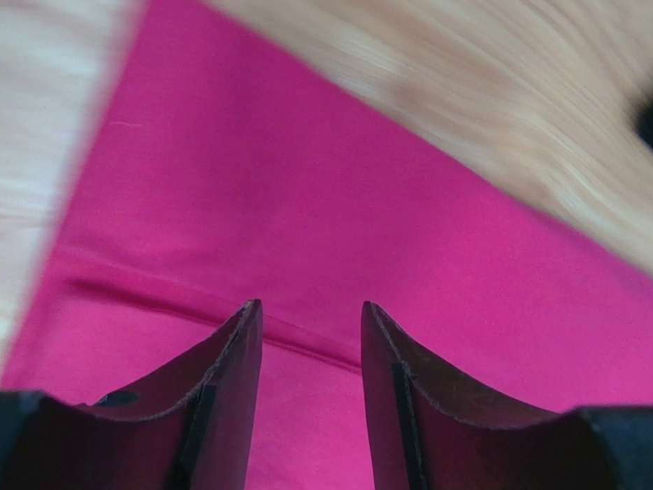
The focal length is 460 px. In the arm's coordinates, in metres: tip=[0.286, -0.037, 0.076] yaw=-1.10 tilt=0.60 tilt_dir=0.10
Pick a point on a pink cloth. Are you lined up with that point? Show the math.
Pink cloth: pixel (259, 193)
Where the gripper would land if lowered vertically: (276, 249)
Gap right in the picture: about -0.008 m
Gap up in the picture: about 0.026 m
Picture right, in the arm's axes = (cos(yaw), sin(yaw)) = (cos(-1.10), sin(-1.10)) = (0.454, -0.891)
Picture up, in the arm's axes = (-sin(yaw), cos(yaw)) = (0.891, 0.454)
Move = gap right * picture right + gap up * picture up = -0.008 * (0.454, -0.891) + 0.026 * (0.891, 0.454) = (0.020, 0.019) m
Goal = tip + move = (0.286, -0.037) + (0.020, 0.019) = (0.306, -0.018) m
Distance to move = sqrt(0.020^2 + 0.019^2) = 0.028 m
Lined up (within 0.02 m)? 0.028 >= 0.02, so no
